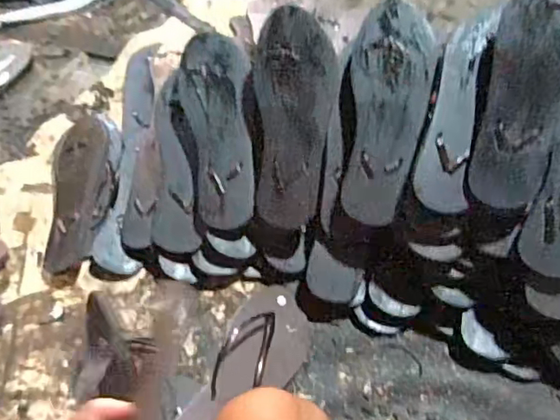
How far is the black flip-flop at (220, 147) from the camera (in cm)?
72.5
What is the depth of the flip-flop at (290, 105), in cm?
67.9
